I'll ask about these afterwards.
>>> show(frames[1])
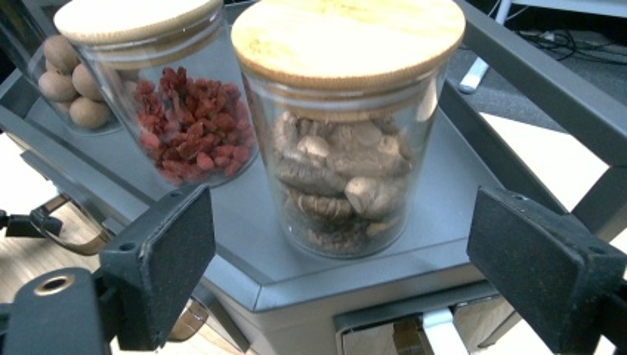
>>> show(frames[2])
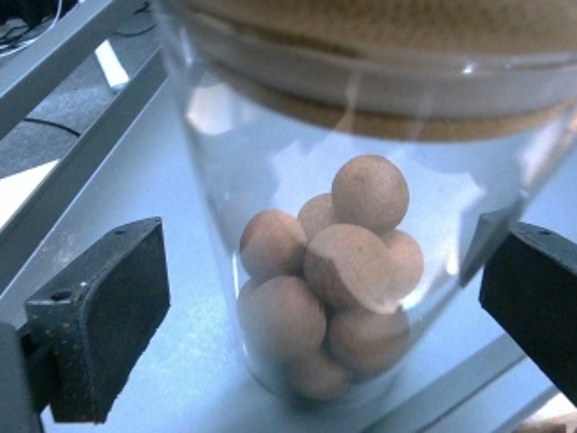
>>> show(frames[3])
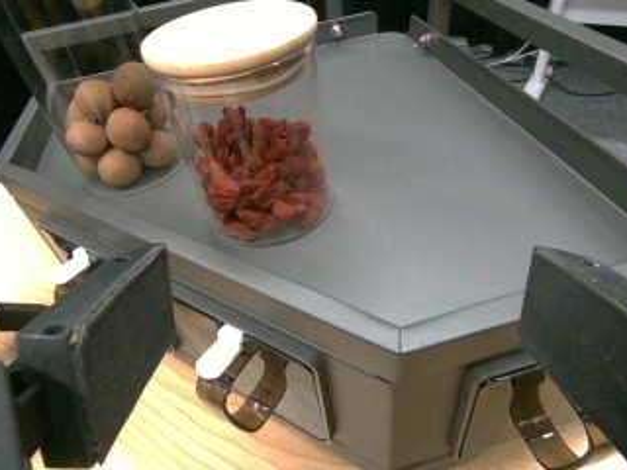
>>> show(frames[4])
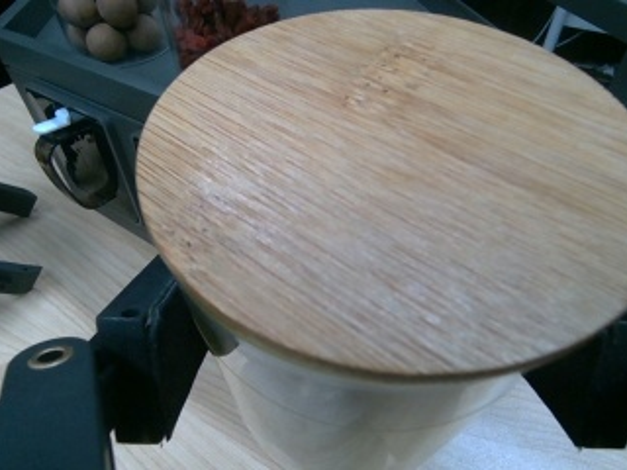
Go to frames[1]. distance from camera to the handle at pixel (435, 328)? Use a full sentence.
The handle at pixel (435, 328) is at a depth of 5.1 in.
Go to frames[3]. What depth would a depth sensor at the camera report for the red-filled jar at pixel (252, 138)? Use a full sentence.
Relative to the camera, the red-filled jar at pixel (252, 138) sits at a depth of 6.3 in.
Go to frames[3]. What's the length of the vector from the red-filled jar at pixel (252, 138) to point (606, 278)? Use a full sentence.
The straight-line distance between the red-filled jar at pixel (252, 138) and point (606, 278) is 4.8 in.
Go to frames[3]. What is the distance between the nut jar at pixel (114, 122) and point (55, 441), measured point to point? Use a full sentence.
A straight line from the nut jar at pixel (114, 122) to point (55, 441) would be 7.5 in long.
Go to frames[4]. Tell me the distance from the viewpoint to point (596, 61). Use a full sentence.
Point (596, 61) is at a depth of 70.5 in.
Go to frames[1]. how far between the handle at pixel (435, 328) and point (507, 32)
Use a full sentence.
Measured in 3D, the distance from the handle at pixel (435, 328) to point (507, 32) is 5.4 in.
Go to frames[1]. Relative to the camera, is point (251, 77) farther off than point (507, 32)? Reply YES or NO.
NO
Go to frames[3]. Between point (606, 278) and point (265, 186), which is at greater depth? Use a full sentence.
Comparing point (606, 278) with point (265, 186), the object at greater depth is point (265, 186).
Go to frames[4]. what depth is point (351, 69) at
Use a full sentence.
Measured from the camera, point (351, 69) is 3.1 in away.
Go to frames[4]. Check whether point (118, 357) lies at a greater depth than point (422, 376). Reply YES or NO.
YES
